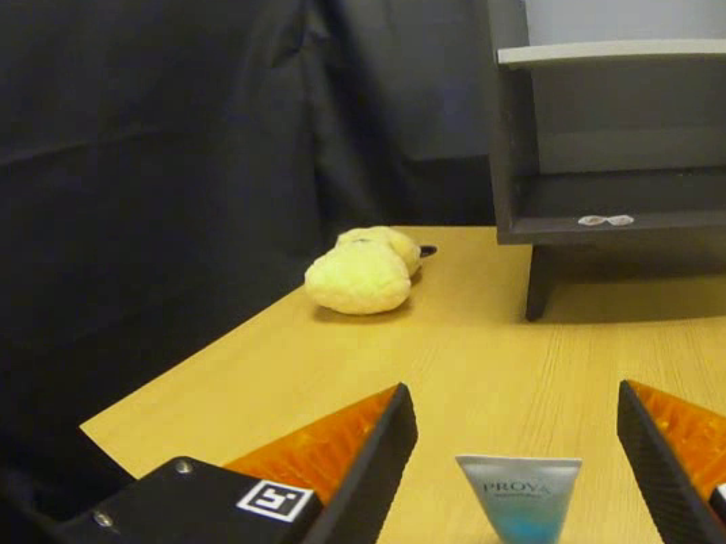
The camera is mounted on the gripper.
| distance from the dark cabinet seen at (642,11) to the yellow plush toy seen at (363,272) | 58.6 cm |
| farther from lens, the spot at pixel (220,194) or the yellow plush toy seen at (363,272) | The spot at pixel (220,194) |
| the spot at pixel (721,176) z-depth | 42.0 cm |
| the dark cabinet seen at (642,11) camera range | 44.0 cm |
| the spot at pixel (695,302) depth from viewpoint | 38.2 cm |
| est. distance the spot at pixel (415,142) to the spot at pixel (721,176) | 68.7 cm |
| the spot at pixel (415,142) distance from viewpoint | 97.9 cm |
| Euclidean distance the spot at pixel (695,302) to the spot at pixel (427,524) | 37.9 cm |
